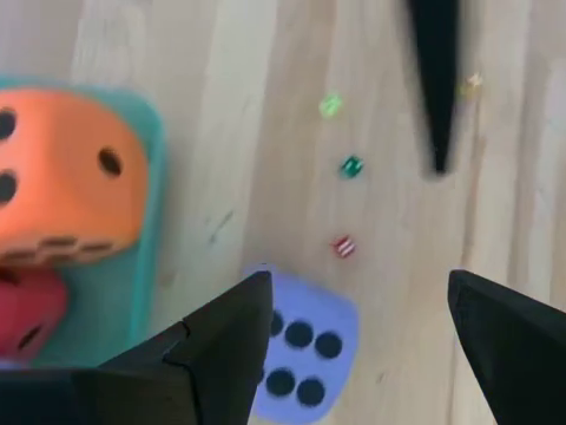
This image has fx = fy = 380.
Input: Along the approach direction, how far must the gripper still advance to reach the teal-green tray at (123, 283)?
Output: Around 0.144 m.
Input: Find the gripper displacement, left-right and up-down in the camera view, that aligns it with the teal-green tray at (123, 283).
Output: 0.157 m to the left; 0.084 m down.
